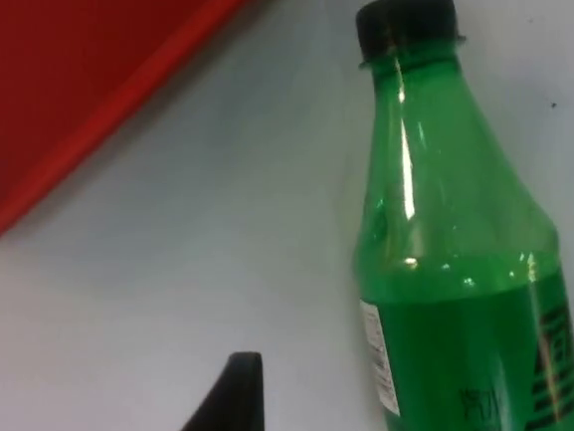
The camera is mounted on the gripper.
**Question:** In terms of distance from the camera, does the spot at (499,269) exceed the spot at (158,142)?
**Answer:** no

**Question:** Could you estimate how far the spot at (185,321) is from the camera?
**Answer:** By my estimate, the spot at (185,321) is 0.204 metres from the camera.

**Question:** How far from the camera would you say the spot at (351,22) is?
**Answer:** The z-distance from the camera to the spot at (351,22) is 0.210 metres.

**Question:** Check whether the distance from the camera to the spot at (356,198) is below 0.1 metres.
**Answer:** no

